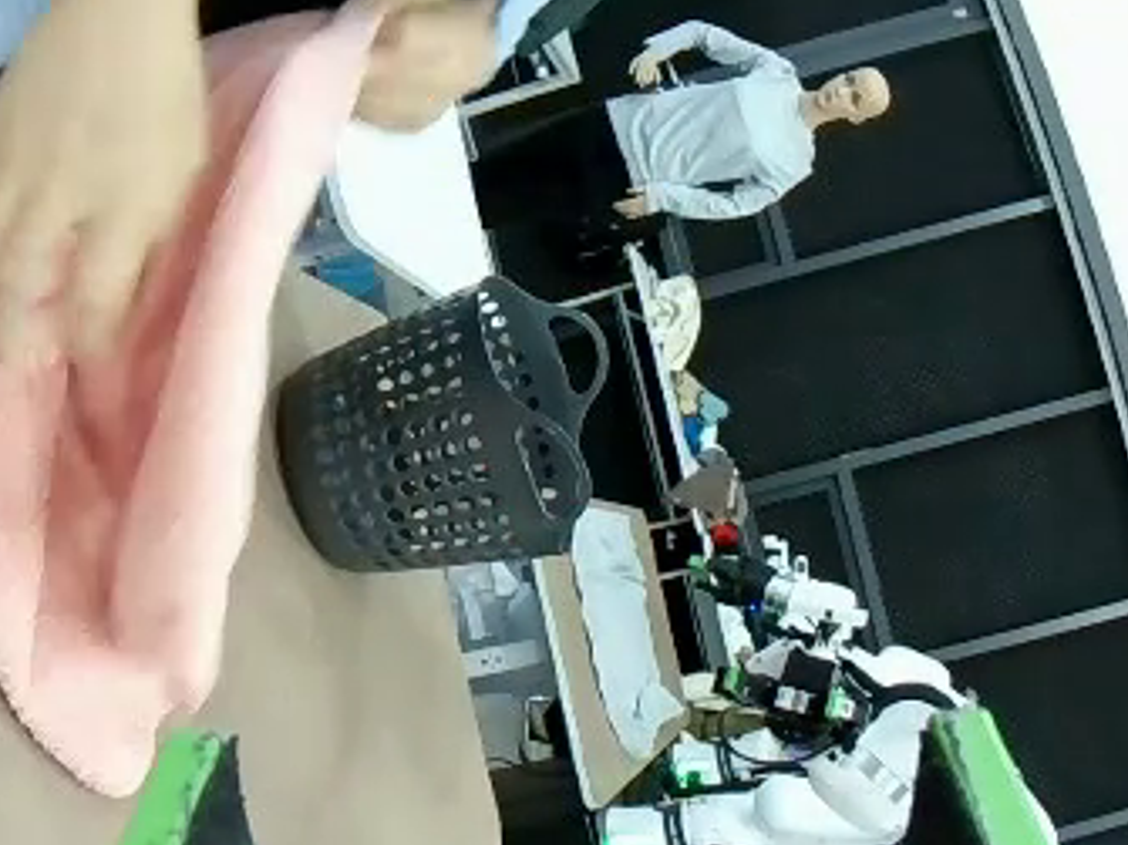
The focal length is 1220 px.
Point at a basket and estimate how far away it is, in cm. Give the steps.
Pixel: (429, 432)
Edge pixels: (432, 307), (462, 565)
Span in pixels = √((462 − 432)² + (565 − 307)²) = 260 px
Actual span ≈ 20.9 cm
Distance = focal length × actual span ÷ span in pixels = 1220 × 20.9 ÷ 260 = 98.1 cm
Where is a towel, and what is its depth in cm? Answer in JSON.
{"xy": [85, 483], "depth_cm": 64.2}
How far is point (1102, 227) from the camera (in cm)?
448.6
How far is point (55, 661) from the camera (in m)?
0.63
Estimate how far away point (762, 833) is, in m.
2.12
